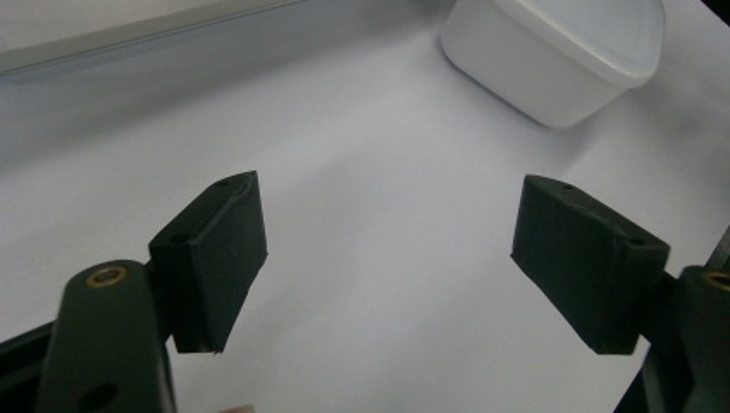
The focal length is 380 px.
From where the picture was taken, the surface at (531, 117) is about 10.3 inches away.
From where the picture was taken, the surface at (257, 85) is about 8.0 inches away.
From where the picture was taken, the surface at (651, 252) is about 2.9 inches away.
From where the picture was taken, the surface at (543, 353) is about 7.6 inches away.
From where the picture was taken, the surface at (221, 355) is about 5.8 inches away.
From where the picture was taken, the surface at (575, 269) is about 3.4 inches away.
